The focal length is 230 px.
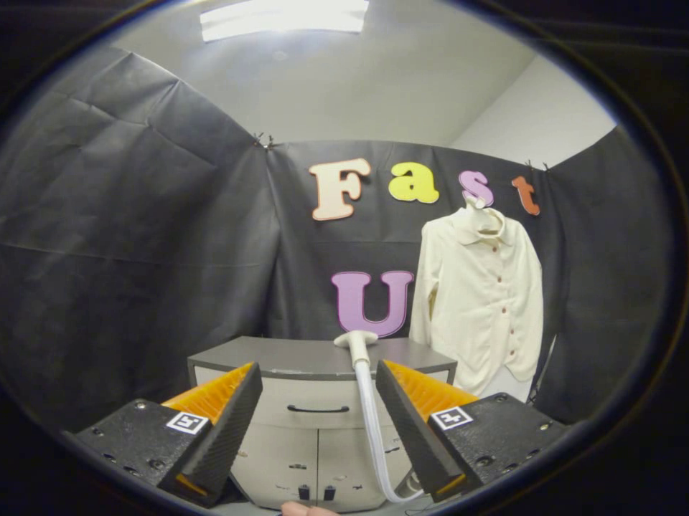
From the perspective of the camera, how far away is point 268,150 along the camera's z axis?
1.015 metres

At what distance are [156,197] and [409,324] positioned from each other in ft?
3.073

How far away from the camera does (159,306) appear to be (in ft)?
1.418

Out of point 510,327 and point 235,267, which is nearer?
point 510,327

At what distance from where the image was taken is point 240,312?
0.643 meters

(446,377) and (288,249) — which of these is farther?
(288,249)

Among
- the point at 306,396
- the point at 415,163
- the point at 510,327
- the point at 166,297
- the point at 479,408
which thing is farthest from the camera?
the point at 415,163

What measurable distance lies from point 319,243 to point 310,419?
27.94 inches

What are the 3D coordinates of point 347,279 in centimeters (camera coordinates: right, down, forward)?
(1.3, 9.5, 88.9)

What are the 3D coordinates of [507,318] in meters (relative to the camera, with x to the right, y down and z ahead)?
(0.457, 0.184, 0.519)

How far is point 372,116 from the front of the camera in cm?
205.6

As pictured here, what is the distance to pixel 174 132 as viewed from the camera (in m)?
0.430

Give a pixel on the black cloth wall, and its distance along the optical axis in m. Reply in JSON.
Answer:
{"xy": [130, 236], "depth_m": 0.361}

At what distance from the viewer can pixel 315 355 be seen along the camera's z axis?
469mm

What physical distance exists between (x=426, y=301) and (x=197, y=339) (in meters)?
0.611

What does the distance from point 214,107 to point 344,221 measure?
73.6cm

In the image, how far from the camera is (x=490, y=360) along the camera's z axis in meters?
0.475

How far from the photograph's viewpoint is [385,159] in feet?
3.388
